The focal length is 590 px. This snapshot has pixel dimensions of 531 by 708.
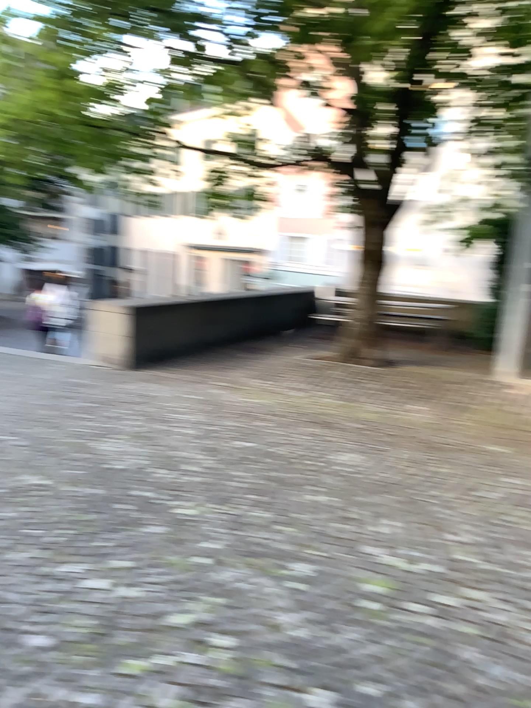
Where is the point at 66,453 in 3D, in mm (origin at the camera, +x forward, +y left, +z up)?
(4148, 1401, -760)

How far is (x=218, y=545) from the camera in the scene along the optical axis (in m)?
2.77

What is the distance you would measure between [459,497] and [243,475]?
52.1 inches

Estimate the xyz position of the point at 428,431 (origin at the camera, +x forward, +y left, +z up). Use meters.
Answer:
(4.92, -1.38, -0.72)

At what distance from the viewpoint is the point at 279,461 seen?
4066 mm

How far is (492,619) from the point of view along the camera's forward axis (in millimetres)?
2186

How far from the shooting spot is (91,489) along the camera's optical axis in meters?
3.46

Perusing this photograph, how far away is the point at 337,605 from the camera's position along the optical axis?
2260 mm

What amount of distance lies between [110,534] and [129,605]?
2.25 ft

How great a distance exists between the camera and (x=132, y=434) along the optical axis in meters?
4.70

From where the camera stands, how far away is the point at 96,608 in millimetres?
2209

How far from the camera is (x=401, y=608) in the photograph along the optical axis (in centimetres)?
225

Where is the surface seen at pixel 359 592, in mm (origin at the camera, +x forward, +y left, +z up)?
(2361, -383, -989)

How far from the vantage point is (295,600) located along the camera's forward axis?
2289mm

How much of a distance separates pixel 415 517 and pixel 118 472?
186 centimetres

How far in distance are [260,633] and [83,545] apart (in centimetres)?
107

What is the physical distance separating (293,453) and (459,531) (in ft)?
4.97
